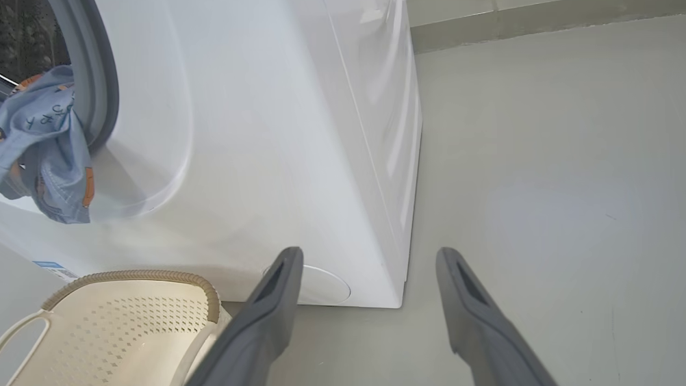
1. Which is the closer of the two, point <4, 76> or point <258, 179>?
point <258, 179>
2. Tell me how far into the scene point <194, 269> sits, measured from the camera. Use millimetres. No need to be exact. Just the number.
436
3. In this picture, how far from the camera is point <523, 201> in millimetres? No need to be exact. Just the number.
484
